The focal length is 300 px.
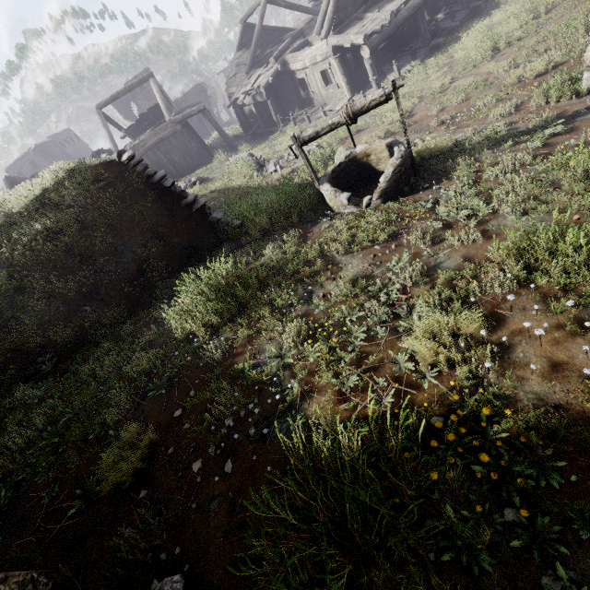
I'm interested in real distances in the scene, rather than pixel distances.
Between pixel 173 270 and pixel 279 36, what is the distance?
31564mm

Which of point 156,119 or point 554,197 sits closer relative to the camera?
point 554,197

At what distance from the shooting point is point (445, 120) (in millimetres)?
9000

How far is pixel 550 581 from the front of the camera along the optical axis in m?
1.65

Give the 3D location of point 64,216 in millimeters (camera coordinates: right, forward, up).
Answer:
(-4746, 6062, 1620)

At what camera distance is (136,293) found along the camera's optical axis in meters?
6.40

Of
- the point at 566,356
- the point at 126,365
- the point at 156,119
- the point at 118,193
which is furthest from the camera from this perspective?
the point at 156,119

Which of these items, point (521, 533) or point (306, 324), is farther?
point (306, 324)

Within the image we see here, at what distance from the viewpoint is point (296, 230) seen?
6.80 meters

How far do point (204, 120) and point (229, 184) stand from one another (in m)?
42.7

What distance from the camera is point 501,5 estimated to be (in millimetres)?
15703

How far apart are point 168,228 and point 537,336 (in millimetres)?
6931

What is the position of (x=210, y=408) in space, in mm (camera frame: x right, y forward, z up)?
(-1045, 3656, -1411)

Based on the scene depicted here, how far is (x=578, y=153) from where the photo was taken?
466 centimetres

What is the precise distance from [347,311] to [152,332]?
3.52 meters

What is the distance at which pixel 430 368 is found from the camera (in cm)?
304

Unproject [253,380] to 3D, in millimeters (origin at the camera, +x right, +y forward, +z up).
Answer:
(-538, 3781, -1093)

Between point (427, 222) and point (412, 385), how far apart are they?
127 inches

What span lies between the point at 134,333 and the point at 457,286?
5.62 metres

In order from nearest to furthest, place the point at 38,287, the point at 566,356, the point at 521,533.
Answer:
the point at 521,533
the point at 566,356
the point at 38,287

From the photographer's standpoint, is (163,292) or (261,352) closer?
(261,352)

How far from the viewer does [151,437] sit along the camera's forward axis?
347cm

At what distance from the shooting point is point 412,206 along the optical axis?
566cm
